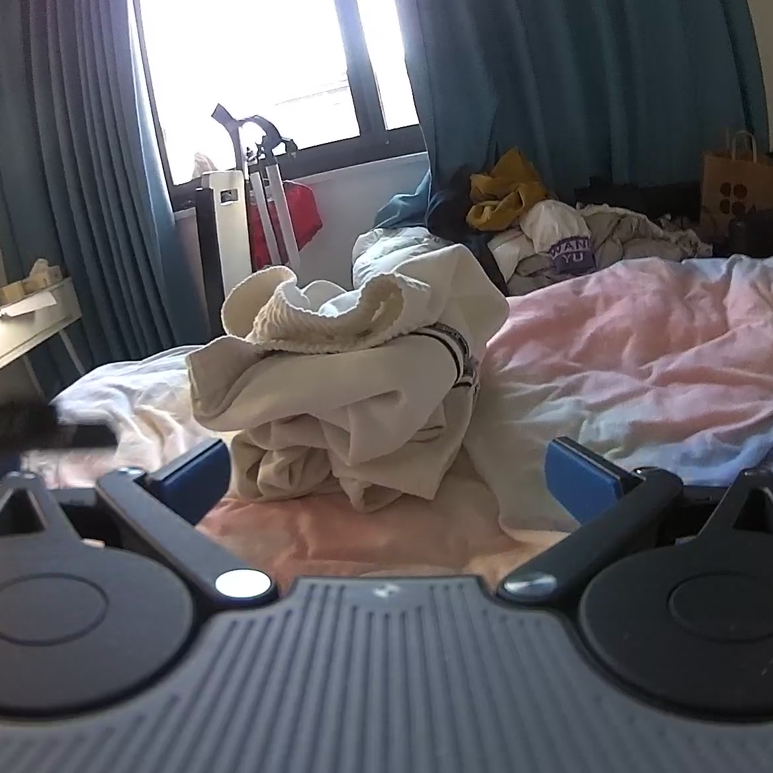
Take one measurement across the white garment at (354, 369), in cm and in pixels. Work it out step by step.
Physical size ≈ 15.8 cm
Endpoints: (327, 303), (405, 493)
Apparent size = √((405 - 327)² + (493 - 303)²) = 205 px
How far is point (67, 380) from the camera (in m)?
1.791
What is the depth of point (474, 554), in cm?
30.2
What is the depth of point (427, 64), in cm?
138.4
